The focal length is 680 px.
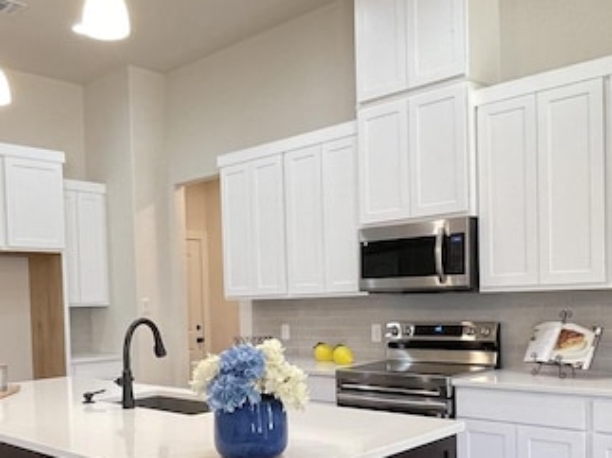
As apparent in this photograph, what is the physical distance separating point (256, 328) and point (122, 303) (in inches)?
53.4

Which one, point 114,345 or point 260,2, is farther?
point 114,345

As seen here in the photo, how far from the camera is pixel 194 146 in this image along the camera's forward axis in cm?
601

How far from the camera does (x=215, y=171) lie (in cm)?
582

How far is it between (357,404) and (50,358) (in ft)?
9.73

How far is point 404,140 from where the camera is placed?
4097 millimetres

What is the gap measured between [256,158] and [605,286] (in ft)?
8.24

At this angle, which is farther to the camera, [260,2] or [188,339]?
[188,339]

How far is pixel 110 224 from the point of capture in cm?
606

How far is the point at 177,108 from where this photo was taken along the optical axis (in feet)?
20.3

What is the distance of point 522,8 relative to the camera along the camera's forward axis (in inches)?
165

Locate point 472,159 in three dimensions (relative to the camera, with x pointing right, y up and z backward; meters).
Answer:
(0.89, 0.36, -3.84)

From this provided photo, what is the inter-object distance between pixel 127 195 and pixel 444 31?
3104mm

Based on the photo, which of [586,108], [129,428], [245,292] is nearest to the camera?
[129,428]

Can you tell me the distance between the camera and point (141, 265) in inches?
229

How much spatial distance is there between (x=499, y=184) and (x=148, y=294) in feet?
10.8

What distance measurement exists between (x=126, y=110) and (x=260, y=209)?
190 centimetres

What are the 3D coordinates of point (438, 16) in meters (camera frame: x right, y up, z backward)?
(0.72, 1.17, -4.05)

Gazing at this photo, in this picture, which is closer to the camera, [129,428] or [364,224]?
[129,428]

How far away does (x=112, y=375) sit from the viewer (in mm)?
5701

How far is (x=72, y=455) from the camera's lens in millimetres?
1978

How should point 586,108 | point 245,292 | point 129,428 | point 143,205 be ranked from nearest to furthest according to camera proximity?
point 129,428
point 586,108
point 245,292
point 143,205

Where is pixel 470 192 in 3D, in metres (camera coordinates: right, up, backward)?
(0.88, 0.18, -3.82)
